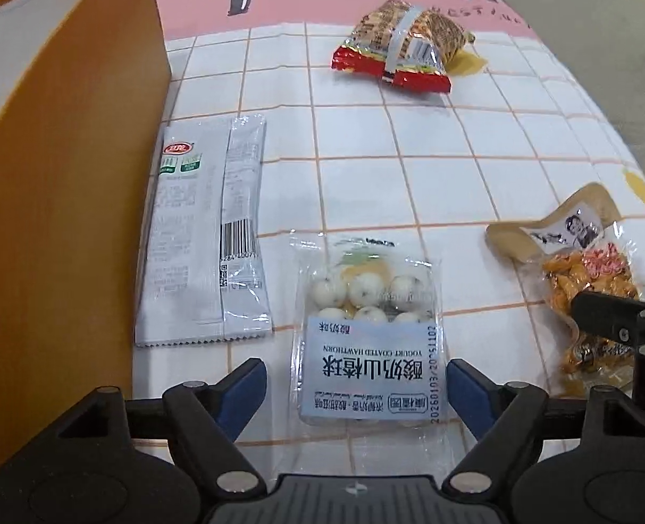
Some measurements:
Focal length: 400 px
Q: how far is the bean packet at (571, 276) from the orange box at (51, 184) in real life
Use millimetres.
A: 217
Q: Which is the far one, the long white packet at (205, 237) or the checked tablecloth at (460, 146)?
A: checked tablecloth
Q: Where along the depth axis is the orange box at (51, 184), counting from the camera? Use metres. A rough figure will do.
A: 0.11
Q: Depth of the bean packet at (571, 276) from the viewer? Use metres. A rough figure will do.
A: 0.16
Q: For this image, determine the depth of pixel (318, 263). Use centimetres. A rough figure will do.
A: 18
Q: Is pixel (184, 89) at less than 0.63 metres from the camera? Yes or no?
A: Yes.
